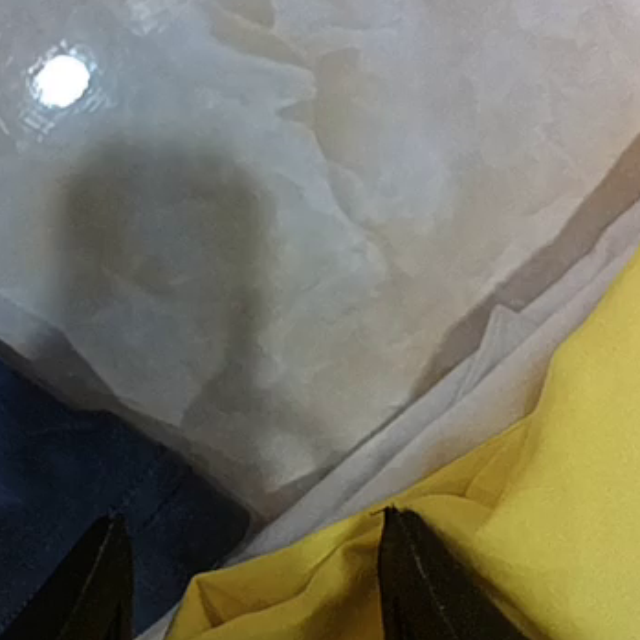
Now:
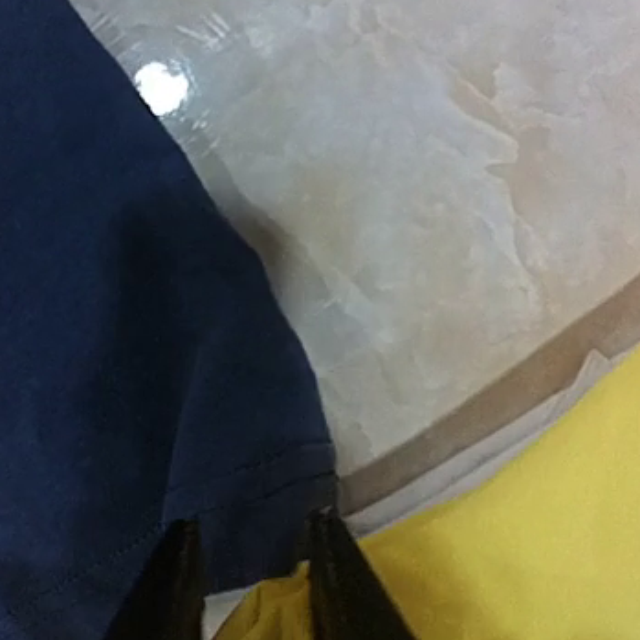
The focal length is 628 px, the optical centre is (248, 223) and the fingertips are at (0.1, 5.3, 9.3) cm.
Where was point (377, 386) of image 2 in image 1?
[194, 396]
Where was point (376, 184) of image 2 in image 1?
[139, 161]
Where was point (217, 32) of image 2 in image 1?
out of view
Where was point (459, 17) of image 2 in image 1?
out of view
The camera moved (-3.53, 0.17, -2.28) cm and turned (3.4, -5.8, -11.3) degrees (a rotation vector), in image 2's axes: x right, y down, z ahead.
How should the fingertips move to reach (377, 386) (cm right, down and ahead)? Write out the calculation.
Match in image 1: (194, 396)
Lens distortion: small
Without the rotation = (194, 396) rotated by (-3.4, 5.8, 11.3) degrees = (220, 427)
Parallax in x = 220 - 377 = -157 px
Pixels from centre = 220 - 248 = -28 px
Depth = (focal length * move right - pixels from centre * move ahead) / parallax = (628 * (-3.53) - (-28) * (-2.28)) / (-157) = (-2216.84 - 63.84) / (-157) = -2280.68 / (-157) = 14.5 cm
Right of the camera ≈ 3.1 cm
Down from the camera ≈ 3.9 cm
Offset = (right, down, depth) - fingertips = (3.1, 3.9, 14.5) - (0.1, 5.3, 9.3) = (3.0, -1.4, 5.2) cm
If I closed now, would that point be between the fingertips? no
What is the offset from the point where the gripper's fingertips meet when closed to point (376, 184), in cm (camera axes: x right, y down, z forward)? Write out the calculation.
Match in image 1: (139, 161)
Lens distortion: small
Without the rotation = (139, 161) rotated by (-3.4, 5.8, 11.3) degrees = (214, 185)
Parallax in x = 214 - 376 = -162 px
Pixels from centre = 214 - 248 = -34 px
Depth = (focal length * move right - pixels from centre * move ahead) / parallax = (628 * (-3.53) - (-34) * (-2.28)) / (-162) = (-2216.84 - 77.52) / (-162) = -2294.36 / (-162) = 14.2 cm
Right of the camera = (x - centre x) * depth / focal length = (376 - 248) * 14.2 / 628 = 2.9 cm
Down from the camera = (y - centre y) * depth / focal length = (184 - 223) * 14.2 / 628 = -0.9 cm
Offset = (right, down, depth) - fingertips = (2.9, -0.9, 14.2) - (0.1, 5.3, 9.3) = (2.8, -6.2, 4.9) cm
If I closed now, would that point be between the fingertips? no
